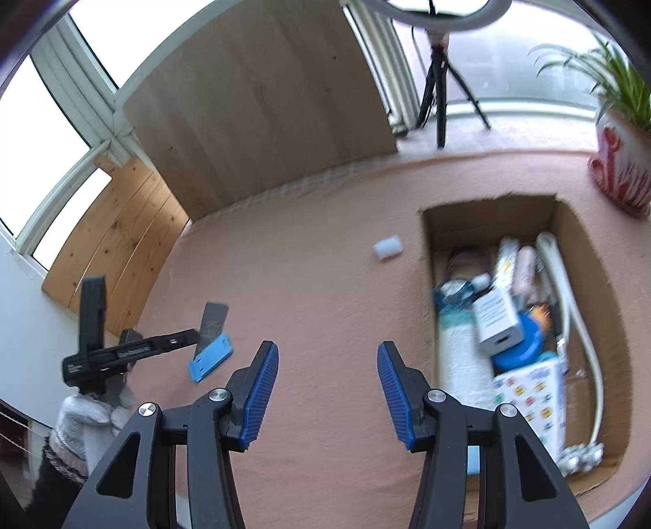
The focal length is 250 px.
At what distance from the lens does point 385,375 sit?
0.280ft

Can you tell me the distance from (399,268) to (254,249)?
235mm

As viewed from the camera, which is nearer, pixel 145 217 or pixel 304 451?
pixel 304 451

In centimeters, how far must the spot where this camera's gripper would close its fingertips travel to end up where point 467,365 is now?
10.9

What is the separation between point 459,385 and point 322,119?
0.43 metres

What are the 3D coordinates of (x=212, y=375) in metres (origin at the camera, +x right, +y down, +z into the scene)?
(-0.148, 0.122, 0.284)

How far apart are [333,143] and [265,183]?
0.545 feet

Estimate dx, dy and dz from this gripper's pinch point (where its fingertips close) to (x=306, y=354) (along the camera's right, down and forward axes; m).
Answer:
(-0.022, 0.039, 0.123)

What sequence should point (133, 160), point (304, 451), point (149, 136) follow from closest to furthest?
point (304, 451) < point (149, 136) < point (133, 160)

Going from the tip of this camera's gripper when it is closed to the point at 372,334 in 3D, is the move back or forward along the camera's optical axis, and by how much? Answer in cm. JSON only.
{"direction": "forward", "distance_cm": 10.7}

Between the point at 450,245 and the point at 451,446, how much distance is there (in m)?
0.23

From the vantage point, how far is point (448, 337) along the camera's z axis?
0.18 m

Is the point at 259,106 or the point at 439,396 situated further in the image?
the point at 259,106

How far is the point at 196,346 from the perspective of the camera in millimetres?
321

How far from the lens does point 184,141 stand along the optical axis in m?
0.42

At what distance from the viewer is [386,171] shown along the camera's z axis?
36.8 centimetres

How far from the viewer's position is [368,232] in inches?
12.24

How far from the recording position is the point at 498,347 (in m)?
0.15

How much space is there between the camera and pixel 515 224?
197mm

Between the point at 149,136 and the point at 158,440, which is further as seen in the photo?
the point at 149,136

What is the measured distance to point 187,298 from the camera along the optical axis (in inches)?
15.70

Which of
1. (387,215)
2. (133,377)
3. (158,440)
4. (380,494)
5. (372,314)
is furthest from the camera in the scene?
(133,377)

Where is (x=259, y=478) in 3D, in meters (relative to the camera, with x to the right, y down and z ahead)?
(-0.069, 0.201, 0.190)

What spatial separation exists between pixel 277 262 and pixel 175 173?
39.1cm

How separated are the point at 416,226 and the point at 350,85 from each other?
0.27 m

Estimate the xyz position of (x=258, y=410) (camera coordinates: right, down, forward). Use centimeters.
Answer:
(-2.3, 4.2, 7.3)

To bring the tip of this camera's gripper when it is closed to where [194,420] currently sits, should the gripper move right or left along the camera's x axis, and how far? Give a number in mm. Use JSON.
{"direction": "left", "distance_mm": 39}
